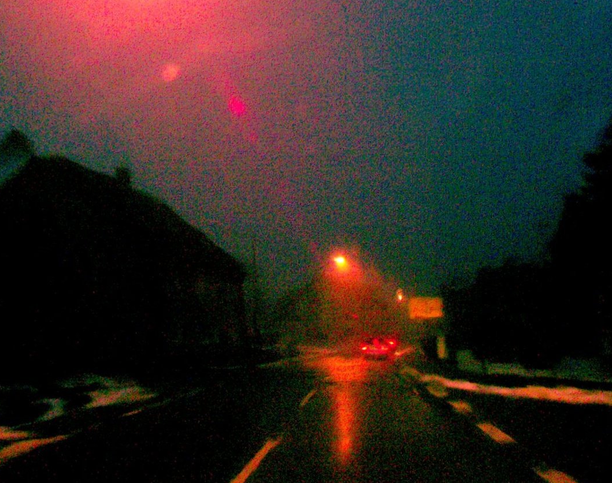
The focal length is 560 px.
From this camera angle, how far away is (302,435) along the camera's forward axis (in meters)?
7.78

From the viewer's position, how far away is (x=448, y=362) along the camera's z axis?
23103 mm

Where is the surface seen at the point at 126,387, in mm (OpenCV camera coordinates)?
(-4616, 3820, 14619)

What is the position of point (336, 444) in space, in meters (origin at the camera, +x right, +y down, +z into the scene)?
(0.42, 2.65, 7.07)

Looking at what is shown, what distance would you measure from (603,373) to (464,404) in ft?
24.2

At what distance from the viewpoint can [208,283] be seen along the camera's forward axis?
34.1 m

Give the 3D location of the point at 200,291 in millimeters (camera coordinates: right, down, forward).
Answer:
(-5720, 2933, 31739)

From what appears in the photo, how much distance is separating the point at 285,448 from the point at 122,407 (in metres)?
6.07

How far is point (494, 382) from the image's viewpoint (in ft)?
47.7

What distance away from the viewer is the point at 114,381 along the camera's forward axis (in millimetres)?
15231

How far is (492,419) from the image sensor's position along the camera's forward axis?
8.61m

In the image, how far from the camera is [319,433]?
7.82 m

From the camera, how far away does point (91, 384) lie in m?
14.6

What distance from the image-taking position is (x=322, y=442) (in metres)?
7.37
